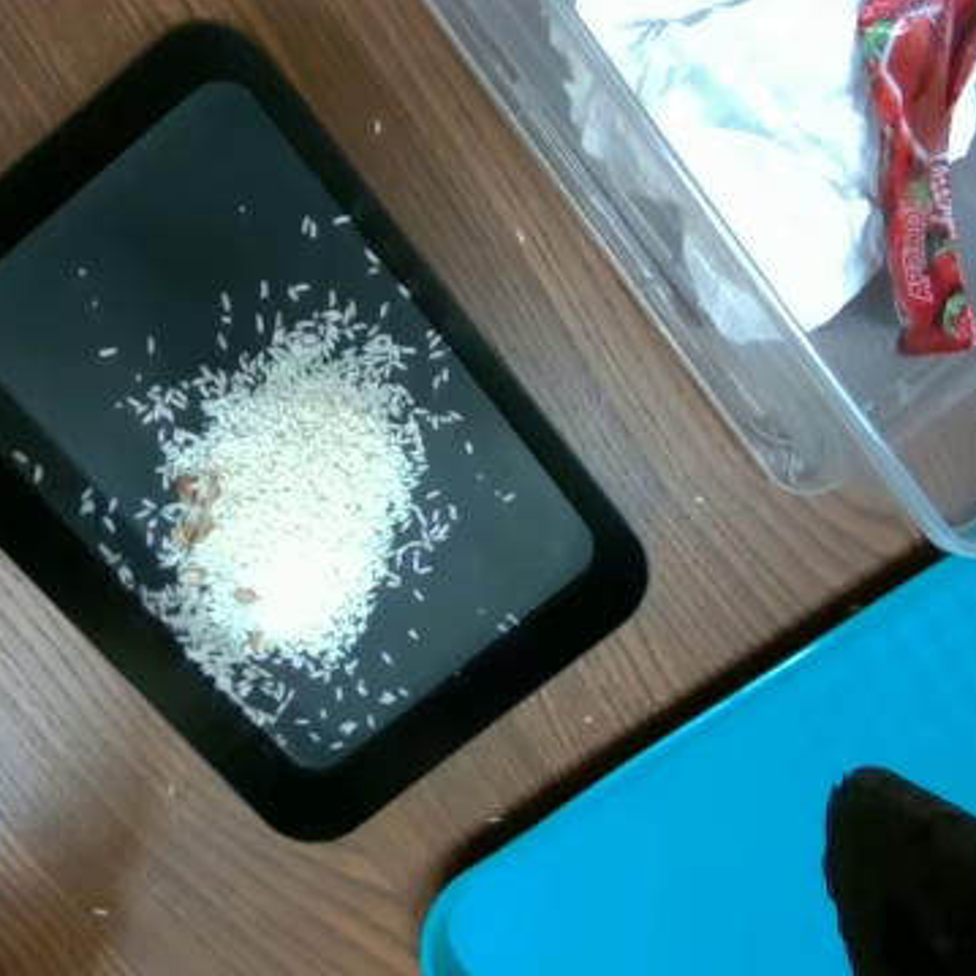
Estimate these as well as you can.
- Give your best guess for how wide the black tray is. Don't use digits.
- eight inches
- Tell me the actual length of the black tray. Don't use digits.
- twelve inches
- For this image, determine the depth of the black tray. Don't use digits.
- thirteen inches
